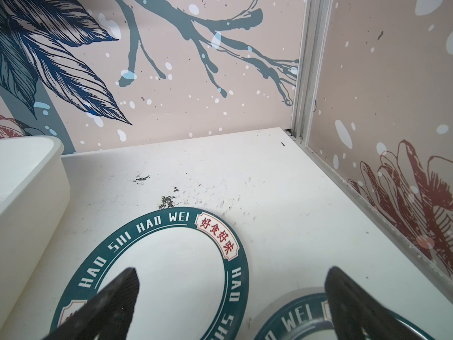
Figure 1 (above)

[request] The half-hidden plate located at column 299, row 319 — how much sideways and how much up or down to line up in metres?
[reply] right by 0.061 m; down by 0.099 m
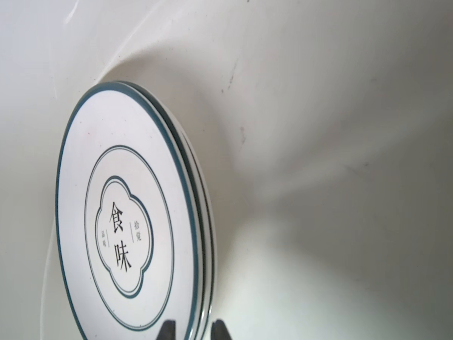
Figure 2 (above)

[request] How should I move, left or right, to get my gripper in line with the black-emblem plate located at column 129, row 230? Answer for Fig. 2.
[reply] left
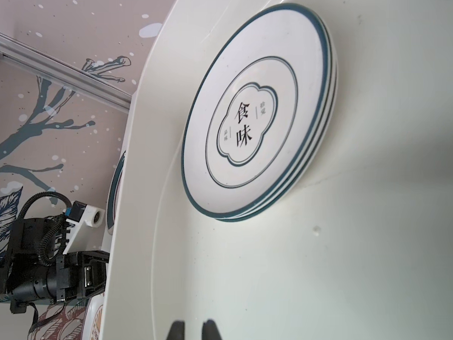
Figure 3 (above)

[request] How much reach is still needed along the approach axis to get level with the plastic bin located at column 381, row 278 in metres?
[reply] 0.035 m
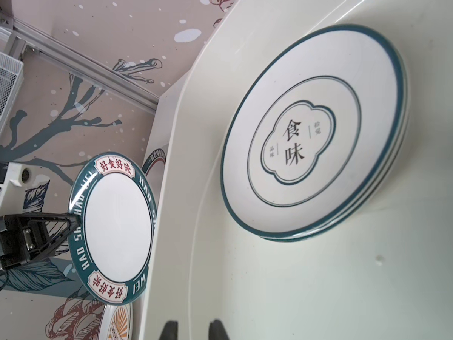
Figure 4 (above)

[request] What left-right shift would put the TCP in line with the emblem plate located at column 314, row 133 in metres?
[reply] right by 0.106 m
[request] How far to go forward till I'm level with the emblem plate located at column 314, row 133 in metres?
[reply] 0.151 m
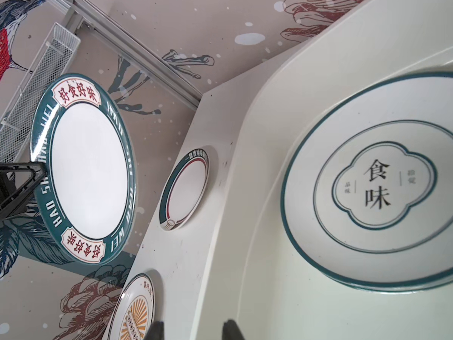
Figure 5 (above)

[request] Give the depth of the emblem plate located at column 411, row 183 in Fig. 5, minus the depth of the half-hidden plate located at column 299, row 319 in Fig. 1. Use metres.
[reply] 0.035 m
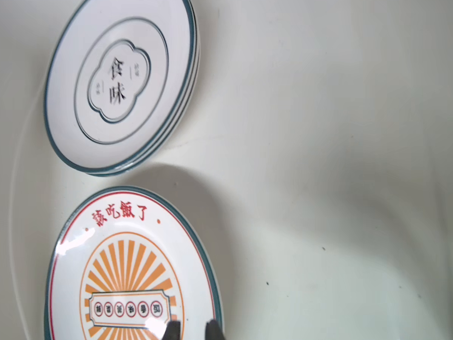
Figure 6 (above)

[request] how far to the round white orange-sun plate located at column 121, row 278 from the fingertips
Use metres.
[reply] 0.132 m
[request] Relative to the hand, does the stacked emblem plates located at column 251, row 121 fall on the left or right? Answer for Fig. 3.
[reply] right
